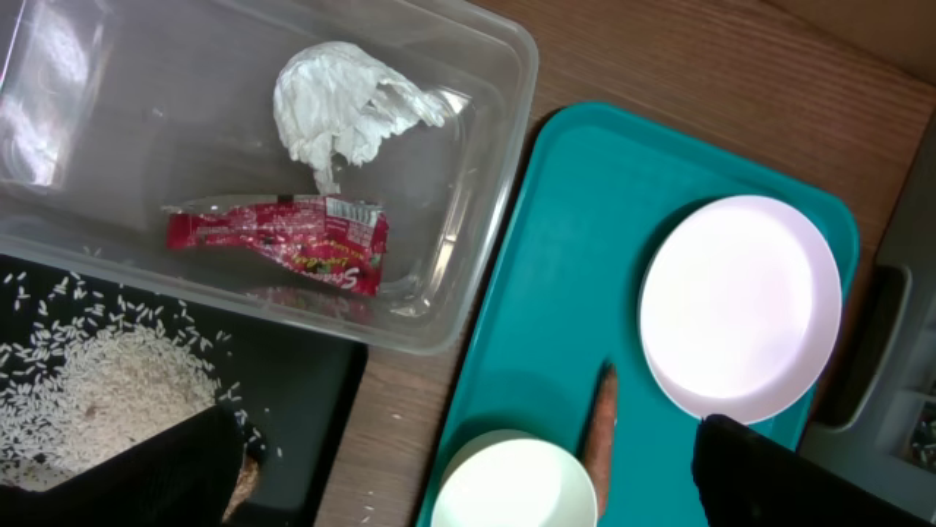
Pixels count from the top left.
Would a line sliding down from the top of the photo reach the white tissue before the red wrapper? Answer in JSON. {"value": "yes"}
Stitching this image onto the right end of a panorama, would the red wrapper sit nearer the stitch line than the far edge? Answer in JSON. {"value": "yes"}
